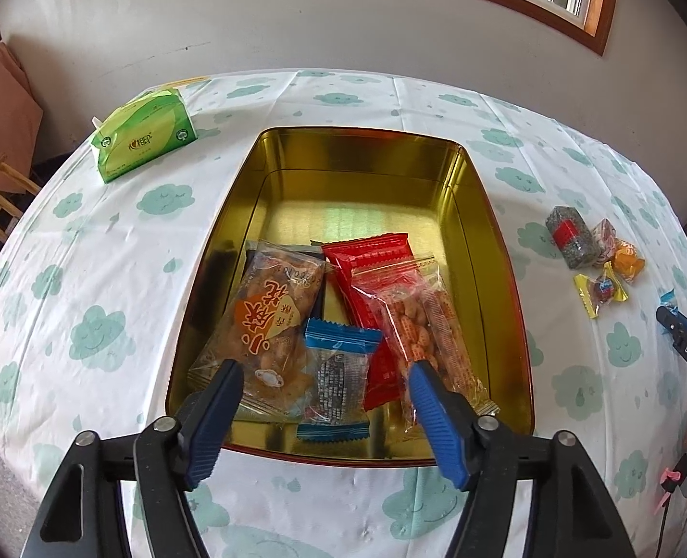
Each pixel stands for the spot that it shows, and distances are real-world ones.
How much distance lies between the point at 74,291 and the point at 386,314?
272 millimetres

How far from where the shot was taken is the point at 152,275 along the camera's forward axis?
20.2cm

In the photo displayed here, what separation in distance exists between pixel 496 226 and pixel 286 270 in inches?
5.29

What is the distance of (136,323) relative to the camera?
0.586 ft

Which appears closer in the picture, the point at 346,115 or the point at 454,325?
the point at 454,325

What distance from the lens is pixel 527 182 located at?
28.5 centimetres

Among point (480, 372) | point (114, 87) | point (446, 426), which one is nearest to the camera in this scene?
point (446, 426)

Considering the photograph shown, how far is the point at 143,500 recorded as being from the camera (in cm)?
3.8

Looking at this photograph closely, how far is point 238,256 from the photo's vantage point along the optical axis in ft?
0.655

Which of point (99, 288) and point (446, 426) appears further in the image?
point (99, 288)

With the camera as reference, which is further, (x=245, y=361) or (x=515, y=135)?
(x=515, y=135)

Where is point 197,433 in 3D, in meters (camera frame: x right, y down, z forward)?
(-0.039, 0.042, 0.065)

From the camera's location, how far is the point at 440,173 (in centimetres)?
25.3

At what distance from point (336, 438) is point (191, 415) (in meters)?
0.090

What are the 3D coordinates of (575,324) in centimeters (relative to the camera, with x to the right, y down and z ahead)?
(19.7, 3.6, 19.1)

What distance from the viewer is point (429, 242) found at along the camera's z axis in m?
0.229

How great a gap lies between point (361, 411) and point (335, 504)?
59mm

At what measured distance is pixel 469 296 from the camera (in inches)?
7.90

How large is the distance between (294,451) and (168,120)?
0.353 metres

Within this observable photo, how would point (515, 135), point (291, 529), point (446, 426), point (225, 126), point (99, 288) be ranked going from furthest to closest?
point (515, 135)
point (225, 126)
point (99, 288)
point (291, 529)
point (446, 426)

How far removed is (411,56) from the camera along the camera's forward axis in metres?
0.863

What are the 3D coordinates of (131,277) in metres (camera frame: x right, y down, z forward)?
(-0.174, -0.003, 0.200)

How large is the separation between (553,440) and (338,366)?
4.01 inches
